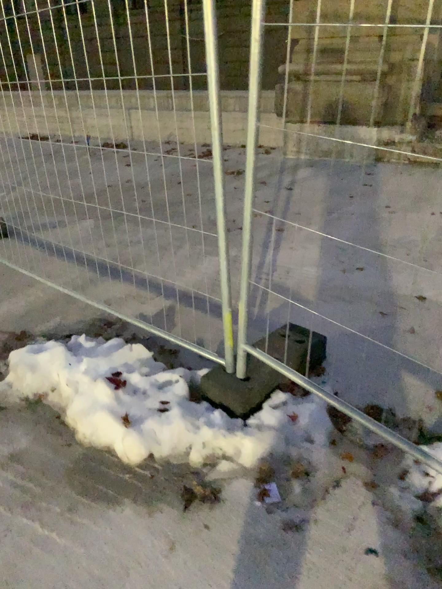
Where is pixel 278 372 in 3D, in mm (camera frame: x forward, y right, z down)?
(2039, 245, 355)

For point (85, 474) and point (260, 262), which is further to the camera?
point (260, 262)

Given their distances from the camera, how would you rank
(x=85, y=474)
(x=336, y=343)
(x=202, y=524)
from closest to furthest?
1. (x=202, y=524)
2. (x=85, y=474)
3. (x=336, y=343)

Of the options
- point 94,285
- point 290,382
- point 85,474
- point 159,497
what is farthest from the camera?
point 94,285

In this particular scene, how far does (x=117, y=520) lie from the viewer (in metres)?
1.64

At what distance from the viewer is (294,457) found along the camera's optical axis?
1847 mm

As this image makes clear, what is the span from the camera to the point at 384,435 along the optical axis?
64.4 inches

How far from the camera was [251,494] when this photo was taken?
1718 millimetres

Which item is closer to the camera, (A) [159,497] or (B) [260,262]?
(A) [159,497]

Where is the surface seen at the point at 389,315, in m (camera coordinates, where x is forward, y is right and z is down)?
(2.86, 0.99, 0.16)

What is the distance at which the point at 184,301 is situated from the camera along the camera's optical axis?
10.1 feet

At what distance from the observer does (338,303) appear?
3018mm

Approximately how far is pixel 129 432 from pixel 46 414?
49 cm

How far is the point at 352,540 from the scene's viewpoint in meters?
1.54

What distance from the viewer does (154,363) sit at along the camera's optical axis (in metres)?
2.36

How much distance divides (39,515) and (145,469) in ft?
1.28

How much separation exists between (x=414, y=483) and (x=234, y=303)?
0.93m

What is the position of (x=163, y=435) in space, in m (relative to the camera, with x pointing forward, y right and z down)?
(1.93, -0.22, 0.58)

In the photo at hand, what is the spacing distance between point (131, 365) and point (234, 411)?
21.8 inches

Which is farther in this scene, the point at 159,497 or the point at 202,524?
the point at 159,497

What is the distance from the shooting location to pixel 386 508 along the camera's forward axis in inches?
64.5

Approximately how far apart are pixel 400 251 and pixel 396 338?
4.02 ft

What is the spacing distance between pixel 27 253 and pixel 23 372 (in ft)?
3.90
